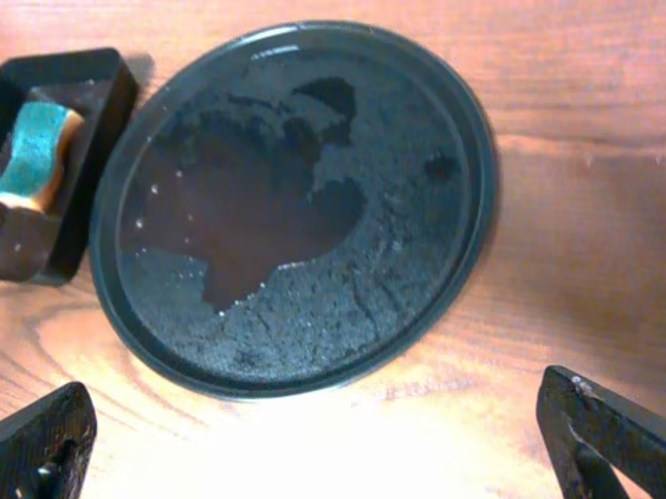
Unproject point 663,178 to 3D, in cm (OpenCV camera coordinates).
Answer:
(23.7, -5.1, 33.7)

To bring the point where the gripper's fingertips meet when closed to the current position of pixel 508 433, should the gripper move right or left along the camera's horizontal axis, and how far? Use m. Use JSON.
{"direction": "right", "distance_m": 0.120}

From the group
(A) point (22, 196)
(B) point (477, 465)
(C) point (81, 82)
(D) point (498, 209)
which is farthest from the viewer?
(C) point (81, 82)

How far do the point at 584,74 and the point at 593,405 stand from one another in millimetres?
380

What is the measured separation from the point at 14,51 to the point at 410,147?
22.05 inches

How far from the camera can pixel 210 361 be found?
35.6cm

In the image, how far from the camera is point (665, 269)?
1.035 ft

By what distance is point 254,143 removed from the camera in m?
0.424

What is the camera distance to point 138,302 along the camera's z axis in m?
0.390

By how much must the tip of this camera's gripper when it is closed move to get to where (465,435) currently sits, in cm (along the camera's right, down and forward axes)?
(9.4, 8.9, 21.0)

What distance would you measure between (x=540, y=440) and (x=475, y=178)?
0.623 ft

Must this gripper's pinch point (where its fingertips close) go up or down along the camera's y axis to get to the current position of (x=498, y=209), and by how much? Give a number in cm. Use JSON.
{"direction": "up", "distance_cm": 6.5}

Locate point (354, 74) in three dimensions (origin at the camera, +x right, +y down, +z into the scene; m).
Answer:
(0.020, -0.166, 0.426)

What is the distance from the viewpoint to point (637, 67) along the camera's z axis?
0.372 meters

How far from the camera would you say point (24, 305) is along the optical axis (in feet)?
1.387

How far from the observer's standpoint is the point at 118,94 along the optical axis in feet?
1.484

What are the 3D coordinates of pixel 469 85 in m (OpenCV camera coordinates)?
(0.118, -0.143, 0.399)

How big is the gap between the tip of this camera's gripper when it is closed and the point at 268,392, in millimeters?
252

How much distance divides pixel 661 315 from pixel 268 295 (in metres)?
0.273

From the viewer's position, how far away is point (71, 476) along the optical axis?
0.276 ft

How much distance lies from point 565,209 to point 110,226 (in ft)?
1.292

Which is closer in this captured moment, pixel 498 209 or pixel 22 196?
pixel 498 209

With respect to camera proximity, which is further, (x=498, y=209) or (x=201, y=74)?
(x=201, y=74)

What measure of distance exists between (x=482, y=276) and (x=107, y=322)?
0.323 m

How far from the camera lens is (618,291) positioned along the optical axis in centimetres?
31.7

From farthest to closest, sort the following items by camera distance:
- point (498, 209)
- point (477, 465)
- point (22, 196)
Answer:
point (22, 196)
point (498, 209)
point (477, 465)

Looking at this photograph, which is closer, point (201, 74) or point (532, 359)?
point (532, 359)
